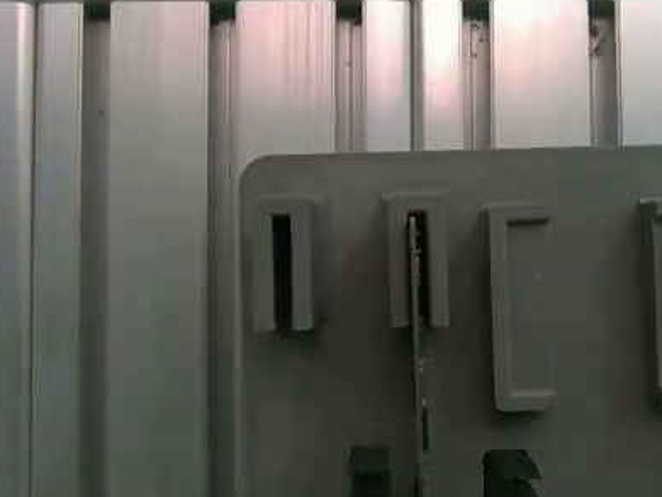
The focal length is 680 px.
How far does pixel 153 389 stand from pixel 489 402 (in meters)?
0.10

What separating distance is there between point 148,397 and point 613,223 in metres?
0.15

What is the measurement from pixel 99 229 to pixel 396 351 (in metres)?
0.10

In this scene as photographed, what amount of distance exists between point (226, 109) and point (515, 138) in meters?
0.09

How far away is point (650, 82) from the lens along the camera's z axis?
19.9cm

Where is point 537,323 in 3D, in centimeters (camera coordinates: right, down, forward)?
(5.9, 2.1, 18.8)

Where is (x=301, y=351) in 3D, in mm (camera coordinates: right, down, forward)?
(-8, 31, 203)

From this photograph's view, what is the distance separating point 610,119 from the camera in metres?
0.20

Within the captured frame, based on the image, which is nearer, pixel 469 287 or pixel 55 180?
pixel 469 287

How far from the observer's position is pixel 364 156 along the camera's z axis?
0.20 metres

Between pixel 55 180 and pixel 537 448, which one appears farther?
pixel 55 180

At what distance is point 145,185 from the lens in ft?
0.70

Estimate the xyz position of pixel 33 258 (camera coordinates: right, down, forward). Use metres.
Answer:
(-0.092, 0.003, 0.218)

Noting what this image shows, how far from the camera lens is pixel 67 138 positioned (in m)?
0.22

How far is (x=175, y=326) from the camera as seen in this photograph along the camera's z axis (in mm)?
213

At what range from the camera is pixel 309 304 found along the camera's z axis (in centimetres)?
18.0

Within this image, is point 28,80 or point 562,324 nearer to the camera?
point 562,324

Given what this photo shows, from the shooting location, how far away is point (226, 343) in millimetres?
212

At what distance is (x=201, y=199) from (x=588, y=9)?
135mm

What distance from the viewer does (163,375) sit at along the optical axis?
0.701 feet

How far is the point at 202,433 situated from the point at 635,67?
6.92 inches
